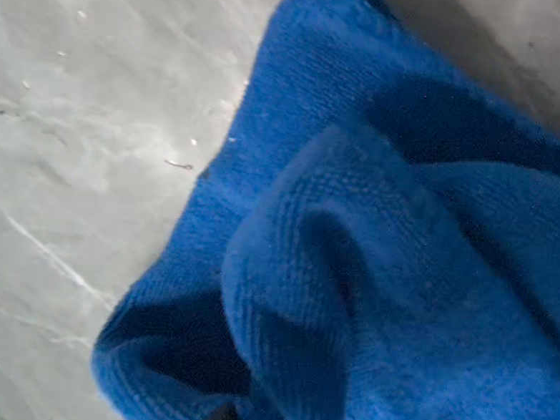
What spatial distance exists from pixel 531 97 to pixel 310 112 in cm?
5.1

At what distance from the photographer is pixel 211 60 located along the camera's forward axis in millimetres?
131

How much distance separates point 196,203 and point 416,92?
0.212 ft

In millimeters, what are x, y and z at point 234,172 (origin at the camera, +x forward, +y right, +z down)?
(127, -9, -9)

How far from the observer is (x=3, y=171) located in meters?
0.179

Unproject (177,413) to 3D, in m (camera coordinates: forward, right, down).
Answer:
(0.119, -0.019, 0.040)

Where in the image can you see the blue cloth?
[470, 257]

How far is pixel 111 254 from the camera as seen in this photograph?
0.173 m

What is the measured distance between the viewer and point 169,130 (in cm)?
14.6

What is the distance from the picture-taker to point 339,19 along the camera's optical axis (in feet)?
0.338

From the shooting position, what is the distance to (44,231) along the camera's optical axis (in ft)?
0.595

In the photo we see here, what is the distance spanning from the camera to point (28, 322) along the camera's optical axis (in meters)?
0.202

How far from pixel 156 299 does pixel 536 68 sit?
112 mm

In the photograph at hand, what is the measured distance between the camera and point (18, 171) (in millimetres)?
176

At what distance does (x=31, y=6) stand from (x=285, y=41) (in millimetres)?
78
